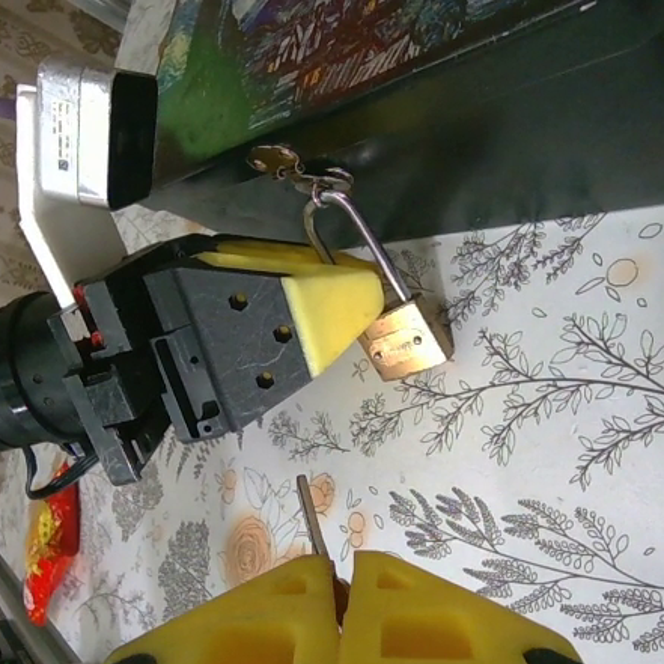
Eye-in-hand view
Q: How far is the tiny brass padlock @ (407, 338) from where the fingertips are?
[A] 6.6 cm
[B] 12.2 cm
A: B
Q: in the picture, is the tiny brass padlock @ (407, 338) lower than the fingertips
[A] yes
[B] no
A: B
